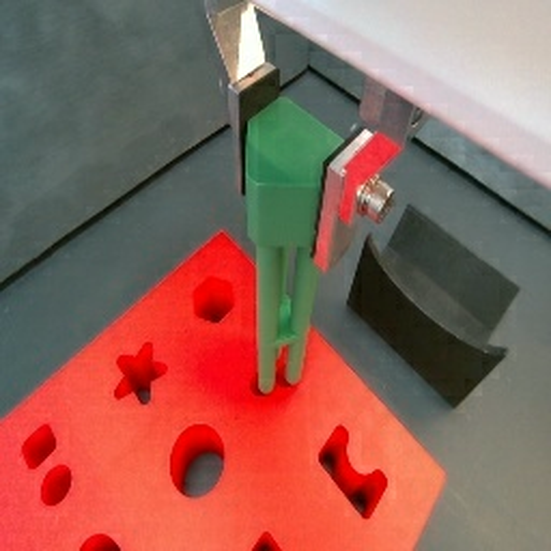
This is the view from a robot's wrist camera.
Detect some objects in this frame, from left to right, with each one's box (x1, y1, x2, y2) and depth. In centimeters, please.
1. red board with holes: [0, 235, 443, 551], 22.5 cm
2. black curved block: [349, 207, 519, 405], 33.7 cm

